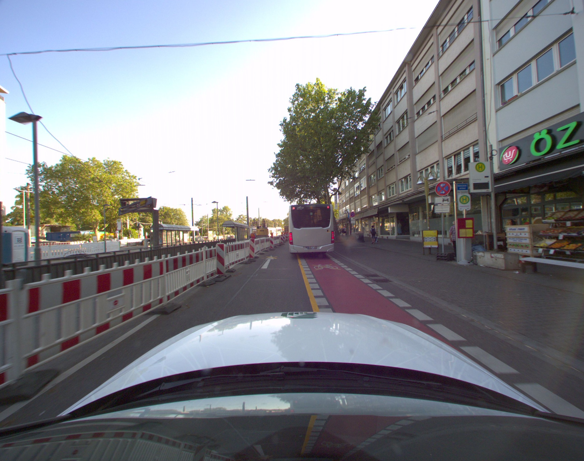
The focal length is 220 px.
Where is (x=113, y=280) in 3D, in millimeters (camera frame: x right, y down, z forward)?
(-2710, 757, 3241)

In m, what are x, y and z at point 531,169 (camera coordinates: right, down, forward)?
(8.12, -2.03, 7.53)

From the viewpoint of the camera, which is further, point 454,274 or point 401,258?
point 401,258

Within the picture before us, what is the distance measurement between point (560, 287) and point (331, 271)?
570cm

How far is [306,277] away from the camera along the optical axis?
24.2ft

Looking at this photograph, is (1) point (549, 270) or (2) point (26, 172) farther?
(2) point (26, 172)

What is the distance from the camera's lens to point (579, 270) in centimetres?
620

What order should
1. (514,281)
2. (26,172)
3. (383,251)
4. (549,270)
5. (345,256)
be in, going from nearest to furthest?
1. (514,281)
2. (549,270)
3. (345,256)
4. (383,251)
5. (26,172)

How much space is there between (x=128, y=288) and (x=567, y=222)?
1306 cm

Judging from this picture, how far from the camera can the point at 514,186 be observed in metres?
7.83

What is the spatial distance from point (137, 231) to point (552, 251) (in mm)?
71185

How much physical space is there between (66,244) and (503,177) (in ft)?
90.1

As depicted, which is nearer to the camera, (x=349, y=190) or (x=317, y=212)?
(x=317, y=212)

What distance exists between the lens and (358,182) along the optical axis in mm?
36399

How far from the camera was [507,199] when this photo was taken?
10503 millimetres

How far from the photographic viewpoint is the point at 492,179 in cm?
757

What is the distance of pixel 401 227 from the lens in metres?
22.9

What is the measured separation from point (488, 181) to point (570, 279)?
11.5ft

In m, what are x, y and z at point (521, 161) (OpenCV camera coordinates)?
(8.19, -2.45, 7.96)

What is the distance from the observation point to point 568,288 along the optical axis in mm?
4771

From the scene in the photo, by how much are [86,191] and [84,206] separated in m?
3.47

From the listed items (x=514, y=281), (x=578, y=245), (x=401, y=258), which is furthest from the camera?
(x=401, y=258)

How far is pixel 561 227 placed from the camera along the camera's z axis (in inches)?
306
